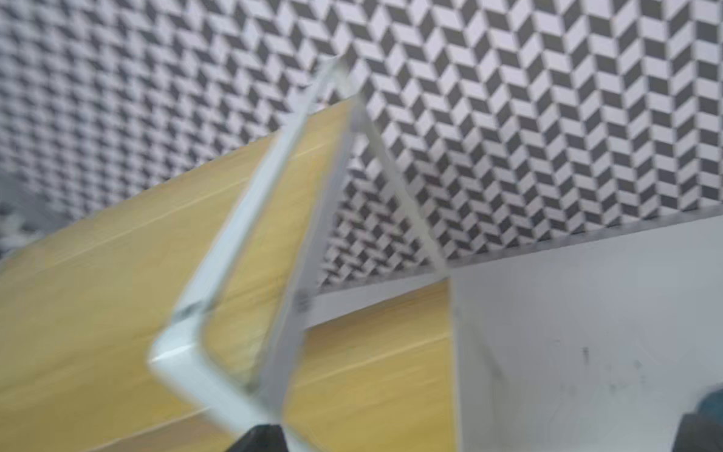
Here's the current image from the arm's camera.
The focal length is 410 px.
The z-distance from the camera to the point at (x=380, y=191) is 568 mm.
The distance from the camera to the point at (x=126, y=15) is 531 mm.
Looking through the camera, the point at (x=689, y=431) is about 69 mm away.
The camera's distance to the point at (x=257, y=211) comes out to 155 mm.
